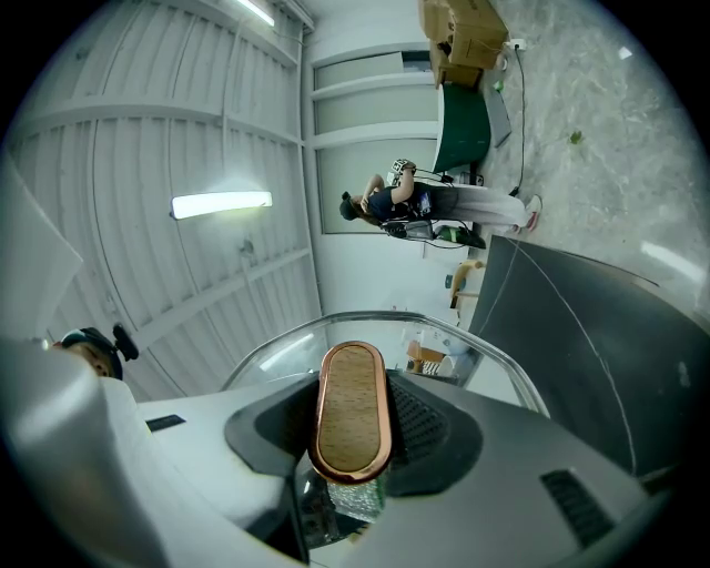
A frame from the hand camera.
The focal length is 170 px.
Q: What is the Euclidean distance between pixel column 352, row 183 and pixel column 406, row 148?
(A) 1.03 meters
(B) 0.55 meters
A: A
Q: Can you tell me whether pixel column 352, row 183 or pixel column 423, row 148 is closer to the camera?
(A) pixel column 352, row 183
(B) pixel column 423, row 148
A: B
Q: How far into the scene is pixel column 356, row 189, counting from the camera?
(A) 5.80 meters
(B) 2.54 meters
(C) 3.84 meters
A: B
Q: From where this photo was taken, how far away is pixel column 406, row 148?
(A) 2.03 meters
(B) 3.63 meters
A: A
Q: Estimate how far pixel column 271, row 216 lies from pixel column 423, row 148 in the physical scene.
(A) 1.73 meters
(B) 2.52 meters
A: B
